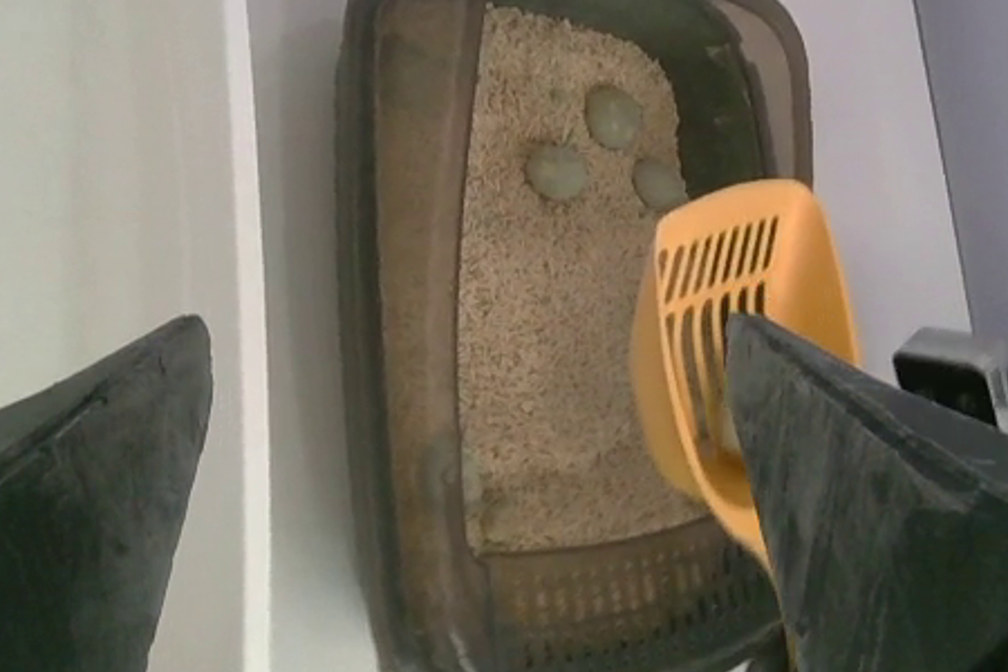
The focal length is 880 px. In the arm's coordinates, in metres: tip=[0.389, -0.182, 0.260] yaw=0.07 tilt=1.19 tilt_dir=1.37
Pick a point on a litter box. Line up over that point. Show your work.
Litter box: at (525, 644)
Going straight down, the gripper lands at: (142, 398)
Error right in the image ≈ 0.138 m
Error up in the image ≈ -0.097 m
Image right, in the arm's axes = (cos(yaw), sin(yaw)) = (cos(0.07), sin(0.07)) = (0.998, 0.070)
Image up, in the arm's axes = (-sin(yaw), cos(yaw)) = (-0.070, 0.998)
Move = error right × image right + error up × image up = 0.138 × (0.998, 0.070) + (-0.097) × (-0.070, 0.998) = (0.145, -0.087) m
Target = tip + move = (0.389, -0.182) + (0.145, -0.087) = (0.534, -0.269) m
Length of the move = √(0.145² + (-0.087)²) = 0.169 m
Lined up already (within 0.02 m)? 0.169 ≥ 0.02, so no
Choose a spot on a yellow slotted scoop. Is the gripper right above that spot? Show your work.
Yellow slotted scoop: at (749, 249)
Going straight down, the gripper lands at: (142, 398)
Error right in the image ≈ 0.169 m
Error up in the image ≈ 0.048 m
Image right, in the arm's axes = (cos(yaw), sin(yaw)) = (cos(0.07), sin(0.07)) = (0.998, 0.070)
Image up, in the arm's axes = (-sin(yaw), cos(yaw)) = (-0.070, 0.998)
Move = error right × image right + error up × image up = 0.169 × (0.998, 0.070) + 0.048 × (-0.070, 0.998) = (0.165, 0.060) m
Target = tip + move = (0.389, -0.182) + (0.165, 0.060) = (0.554, -0.122) m
Length of the move = √(0.165² + 0.060²) = 0.176 m
Lined up (within 0.02 m)? 0.176 ≥ 0.02, so no
